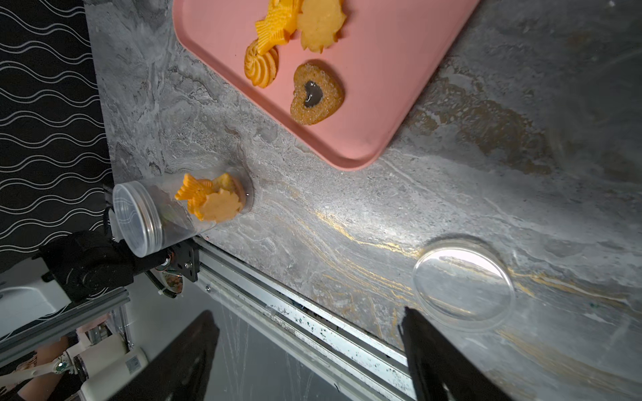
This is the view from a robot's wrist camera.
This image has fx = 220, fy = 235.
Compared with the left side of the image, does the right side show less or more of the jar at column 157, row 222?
Less
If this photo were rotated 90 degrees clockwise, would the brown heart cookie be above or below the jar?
Below
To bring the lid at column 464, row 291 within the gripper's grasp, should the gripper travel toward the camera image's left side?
No
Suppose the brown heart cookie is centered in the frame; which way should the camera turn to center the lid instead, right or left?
Right
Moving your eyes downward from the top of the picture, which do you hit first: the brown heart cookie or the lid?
The brown heart cookie
